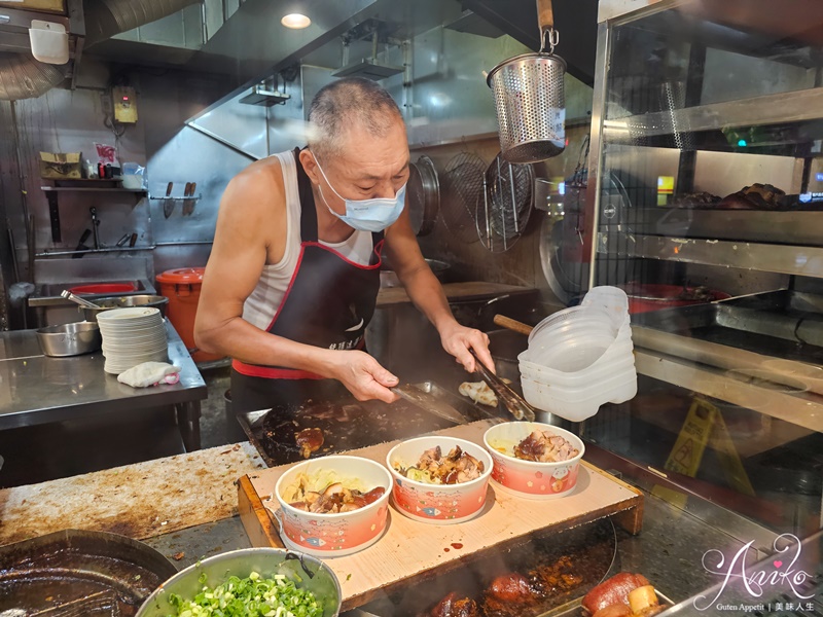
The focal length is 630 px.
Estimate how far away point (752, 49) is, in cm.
112.6
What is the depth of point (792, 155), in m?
1.076
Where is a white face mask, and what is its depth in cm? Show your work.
Location: (367, 209)
Endpoints: (320, 194), (399, 216)
Size in pixels = sqrt((399 - 320)^2 + (216 - 194)^2) = 82 px
Real size ≈ 14.4 cm
Distance = focal length * real size / size in pixels = 630 * 14.4 / 82 = 110.6 cm
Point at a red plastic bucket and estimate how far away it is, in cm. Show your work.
Location: (184, 304)
Endpoints: (177, 268), (198, 361)
Size in pixels = sqrt((198 - 177)^2 + (361 - 268)^2) = 95 px
Real size ≈ 34.4 cm
Distance = focal length * real size / size in pixels = 630 * 34.4 / 95 = 228.1 cm
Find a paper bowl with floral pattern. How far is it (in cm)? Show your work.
Location: (333, 523)
Endpoints: (280, 531), (391, 485)
Size in pixels = sqrt((391 - 280)^2 + (531 - 485)^2) = 120 px
Real size ≈ 14.3 cm
Distance = focal length * real size / size in pixels = 630 * 14.3 / 120 = 75.1 cm
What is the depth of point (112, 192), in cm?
290.5
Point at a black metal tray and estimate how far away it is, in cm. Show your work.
Location: (349, 423)
Endpoints: (248, 437), (497, 410)
Size in pixels = sqrt((497 - 248)^2 + (437 - 410)^2) = 250 px
Real size ≈ 44.0 cm
Distance = focal length * real size / size in pixels = 630 * 44.0 / 250 = 110.9 cm
